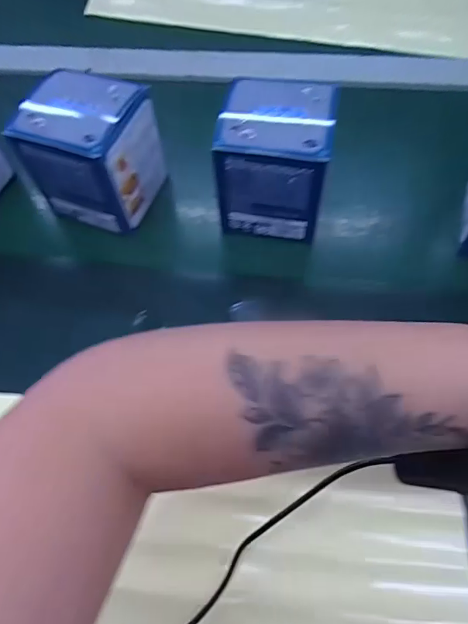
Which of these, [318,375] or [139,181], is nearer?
[318,375]

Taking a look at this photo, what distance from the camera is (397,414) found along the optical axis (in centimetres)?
14.4

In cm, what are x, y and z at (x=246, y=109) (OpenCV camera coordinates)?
(0.9, -14.5, 31.3)

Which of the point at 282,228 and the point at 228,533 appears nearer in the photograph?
the point at 228,533

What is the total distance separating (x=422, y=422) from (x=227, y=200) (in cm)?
24.9

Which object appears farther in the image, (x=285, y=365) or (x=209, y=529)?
(x=209, y=529)

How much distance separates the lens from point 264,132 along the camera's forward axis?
0.303 metres

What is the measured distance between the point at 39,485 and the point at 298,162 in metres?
0.250

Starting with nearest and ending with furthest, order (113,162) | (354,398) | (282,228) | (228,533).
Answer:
(354,398) → (228,533) → (113,162) → (282,228)

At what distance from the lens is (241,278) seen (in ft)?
1.312

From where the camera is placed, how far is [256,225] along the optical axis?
365 millimetres

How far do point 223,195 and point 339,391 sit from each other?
0.236 meters

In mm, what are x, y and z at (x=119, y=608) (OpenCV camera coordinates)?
(-66, 171, 251)

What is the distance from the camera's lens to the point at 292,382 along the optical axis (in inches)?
5.74

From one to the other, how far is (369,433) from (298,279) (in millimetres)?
251

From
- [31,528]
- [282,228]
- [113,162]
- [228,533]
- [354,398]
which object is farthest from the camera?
[282,228]

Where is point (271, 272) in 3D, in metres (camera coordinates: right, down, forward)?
(0.034, -0.035, 0.393)

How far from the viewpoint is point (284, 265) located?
0.388 metres

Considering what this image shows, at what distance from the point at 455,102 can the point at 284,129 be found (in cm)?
18.5

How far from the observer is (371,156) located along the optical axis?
1.379 feet

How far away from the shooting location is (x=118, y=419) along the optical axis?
14.6 cm

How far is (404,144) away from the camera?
0.407 m

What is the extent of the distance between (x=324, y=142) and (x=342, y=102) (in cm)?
14.8
